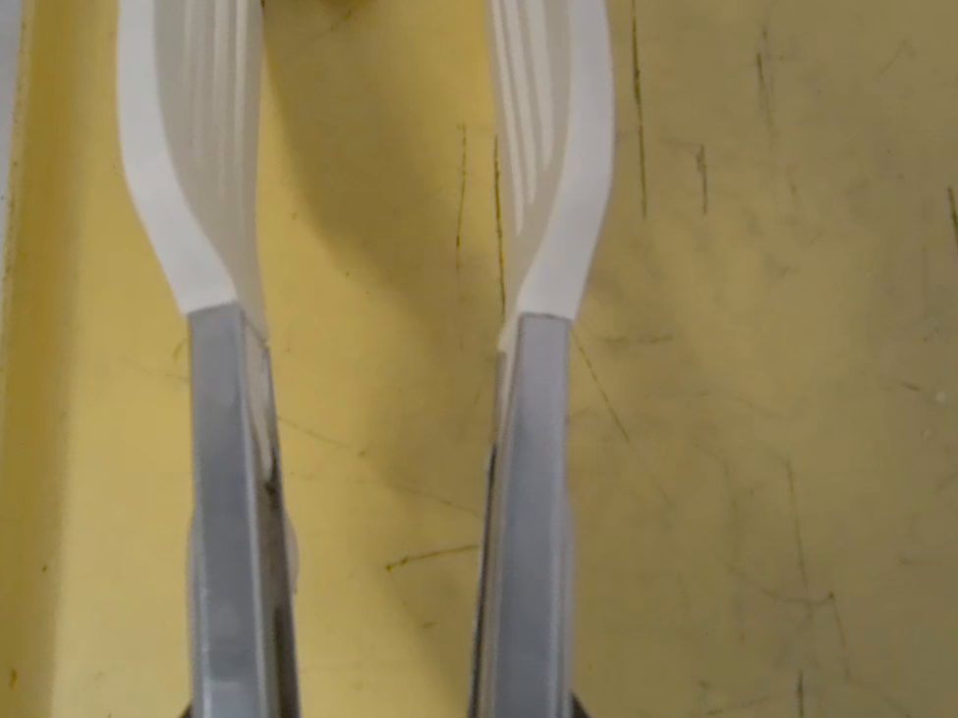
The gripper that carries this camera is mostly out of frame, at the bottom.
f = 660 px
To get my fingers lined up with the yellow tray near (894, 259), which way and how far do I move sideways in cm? 11.0 right
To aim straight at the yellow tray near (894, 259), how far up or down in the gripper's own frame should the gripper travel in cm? 3.8 up
